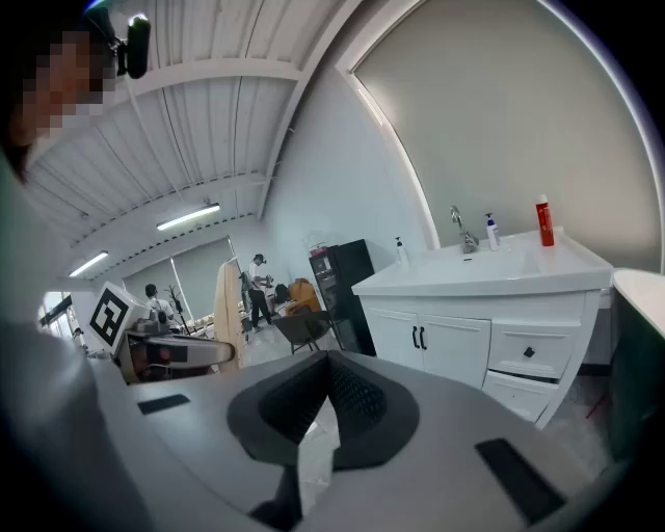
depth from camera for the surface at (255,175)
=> 242.2 cm
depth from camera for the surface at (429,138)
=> 75.5 cm
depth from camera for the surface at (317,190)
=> 167.2 cm
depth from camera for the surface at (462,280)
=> 42.6 cm
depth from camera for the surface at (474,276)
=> 41.1 cm
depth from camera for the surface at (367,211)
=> 122.6 cm
